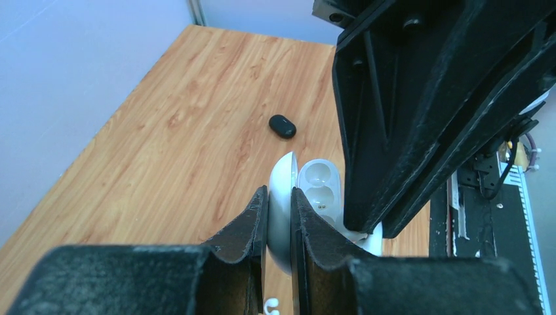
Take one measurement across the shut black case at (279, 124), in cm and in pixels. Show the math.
Real span ~ 6.5 cm
Endpoints: (270, 117), (293, 135)
Span in pixels = sqrt((293 - 270)**2 + (135 - 117)**2) = 29 px
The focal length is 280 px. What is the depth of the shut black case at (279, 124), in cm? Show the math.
Distance = focal length * real span / span in pixels = 280 * 6.5 / 29 = 62.8 cm
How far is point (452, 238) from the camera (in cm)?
47.2
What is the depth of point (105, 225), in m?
0.506
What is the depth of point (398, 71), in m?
0.105
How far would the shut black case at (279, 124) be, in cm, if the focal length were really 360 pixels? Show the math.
Distance = focal length * real span / span in pixels = 360 * 6.5 / 29 = 80.7 cm
